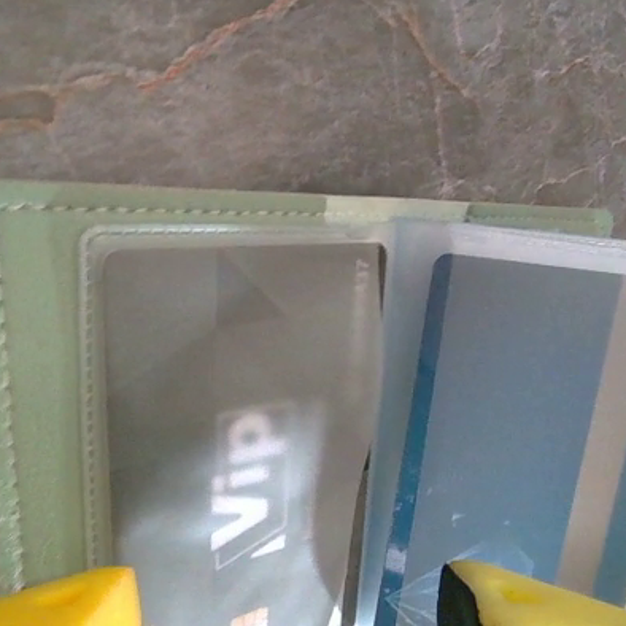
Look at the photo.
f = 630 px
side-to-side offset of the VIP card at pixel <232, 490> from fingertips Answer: Something like 1.0 cm left.
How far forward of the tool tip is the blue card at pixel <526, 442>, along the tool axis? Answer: About 3.9 cm along the axis.
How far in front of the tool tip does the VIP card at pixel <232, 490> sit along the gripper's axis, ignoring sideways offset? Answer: Roughly 1.9 cm.
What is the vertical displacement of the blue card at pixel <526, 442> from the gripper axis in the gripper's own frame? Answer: I'd say 0.2 cm up.
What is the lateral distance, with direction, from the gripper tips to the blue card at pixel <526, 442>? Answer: 4.9 cm right, roughly.
